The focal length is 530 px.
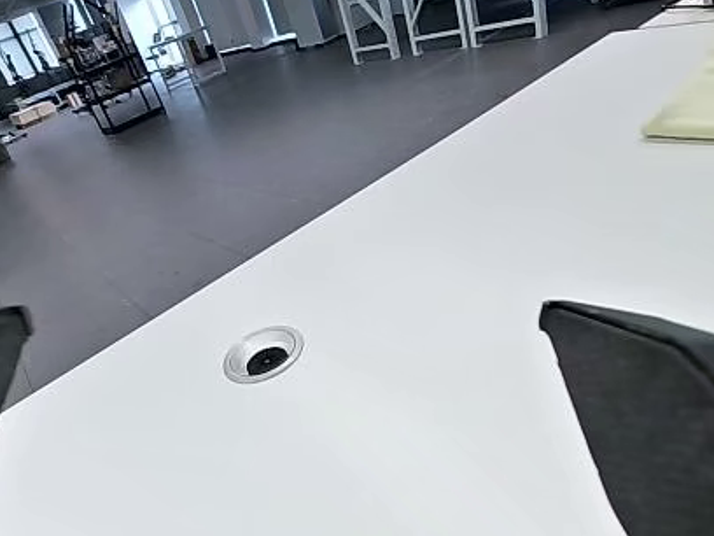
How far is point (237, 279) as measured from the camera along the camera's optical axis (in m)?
0.515

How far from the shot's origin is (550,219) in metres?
0.452

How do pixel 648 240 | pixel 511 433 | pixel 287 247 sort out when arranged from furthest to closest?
1. pixel 287 247
2. pixel 648 240
3. pixel 511 433

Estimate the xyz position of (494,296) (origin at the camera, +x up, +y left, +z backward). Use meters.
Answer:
(-0.021, -0.097, -0.382)

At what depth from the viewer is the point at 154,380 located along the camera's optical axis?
0.401m

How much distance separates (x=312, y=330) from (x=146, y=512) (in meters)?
0.171

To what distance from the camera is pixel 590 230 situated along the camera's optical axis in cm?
41.9

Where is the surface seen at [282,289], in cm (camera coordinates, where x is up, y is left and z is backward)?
(-2.0, 6.7, -47.1)

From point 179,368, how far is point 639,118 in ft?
1.695

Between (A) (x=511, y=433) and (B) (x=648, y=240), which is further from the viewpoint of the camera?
(B) (x=648, y=240)

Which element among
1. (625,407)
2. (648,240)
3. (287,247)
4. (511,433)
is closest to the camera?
(625,407)

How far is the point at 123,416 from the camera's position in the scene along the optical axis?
1.227 feet

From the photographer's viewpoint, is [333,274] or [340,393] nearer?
[340,393]

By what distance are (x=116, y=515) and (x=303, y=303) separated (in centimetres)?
21.0

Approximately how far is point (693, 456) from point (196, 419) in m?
0.335

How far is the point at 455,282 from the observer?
0.410 m

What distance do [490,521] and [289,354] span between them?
0.193 metres

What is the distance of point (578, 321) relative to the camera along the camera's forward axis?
88 mm

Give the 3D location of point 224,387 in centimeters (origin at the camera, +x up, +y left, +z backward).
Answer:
(-8.7, 9.6, -37.3)

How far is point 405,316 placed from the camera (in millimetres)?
391

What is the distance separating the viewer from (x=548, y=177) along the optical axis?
20.36 inches

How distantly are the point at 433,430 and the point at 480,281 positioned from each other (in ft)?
0.479

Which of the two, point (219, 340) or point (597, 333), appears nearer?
point (597, 333)
